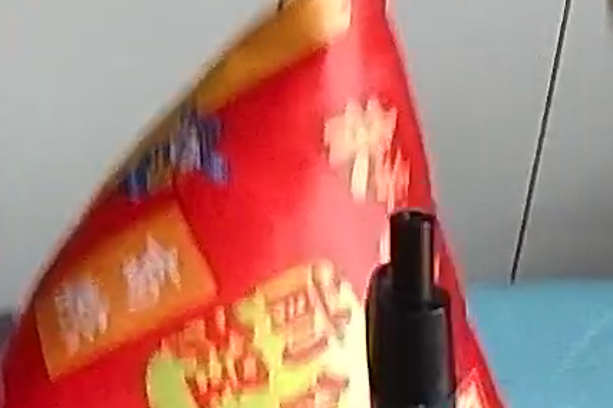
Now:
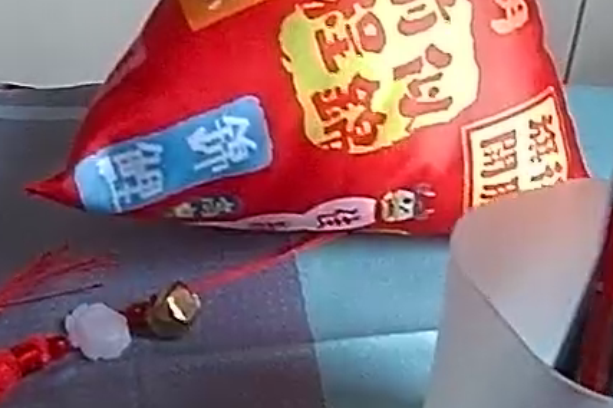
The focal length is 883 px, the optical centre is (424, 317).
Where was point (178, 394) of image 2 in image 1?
out of view
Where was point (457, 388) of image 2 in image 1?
out of view
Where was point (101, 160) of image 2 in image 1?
out of view
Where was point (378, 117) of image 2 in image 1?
out of view
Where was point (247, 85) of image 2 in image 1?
out of view
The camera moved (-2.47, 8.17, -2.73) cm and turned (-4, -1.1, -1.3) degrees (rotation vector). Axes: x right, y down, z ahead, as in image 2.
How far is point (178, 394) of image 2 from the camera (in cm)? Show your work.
Match in image 1: out of view, so can't triangulate
Estimated depth ≈ 26.8 cm
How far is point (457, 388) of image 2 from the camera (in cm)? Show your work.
Match in image 1: out of view, so can't triangulate
Estimated depth ≈ 19.4 cm
